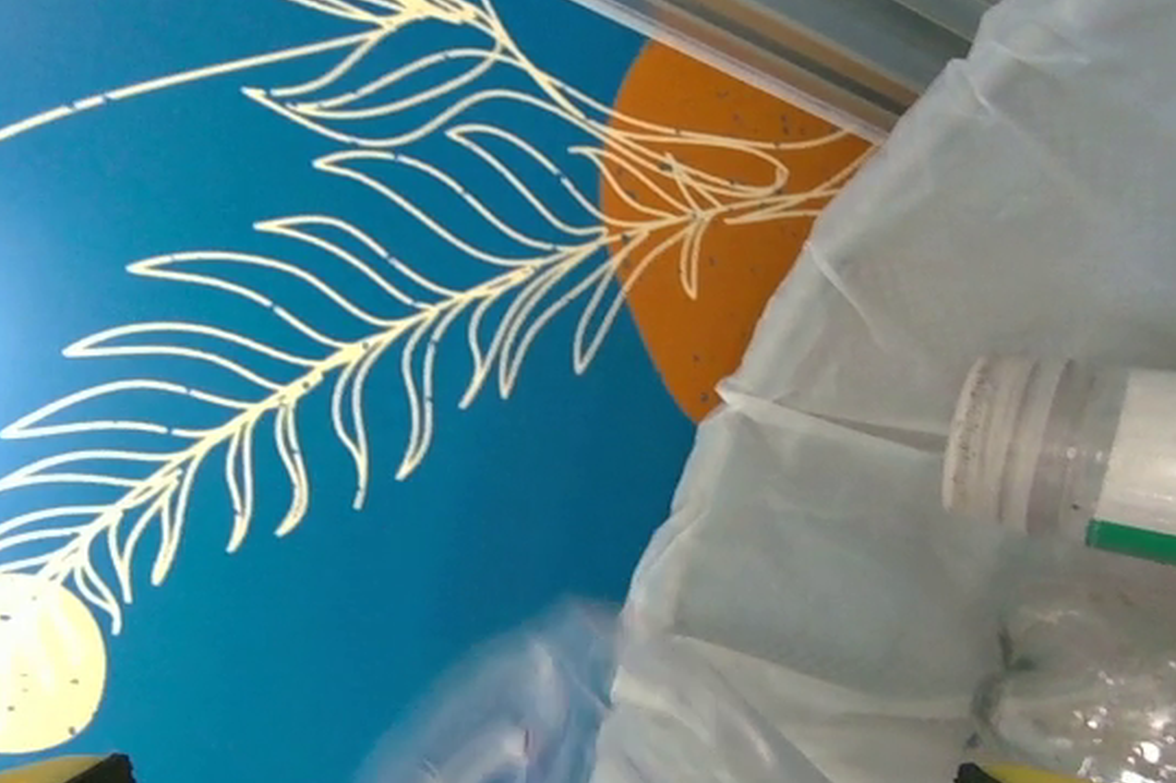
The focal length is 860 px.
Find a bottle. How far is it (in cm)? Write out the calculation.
Position in the image: (1105, 456)
Edges: (1085, 542), (1102, 369)
Size in the image = √((1102 - 1085)² + (542 - 369)²) = 174 px
Actual size ≈ 3.9 cm
Distance = focal length × actual size / size in the image = 860 × 3.9 / 174 = 19.3 cm
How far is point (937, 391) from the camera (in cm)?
20.7
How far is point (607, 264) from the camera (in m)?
0.253
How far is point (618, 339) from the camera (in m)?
0.257
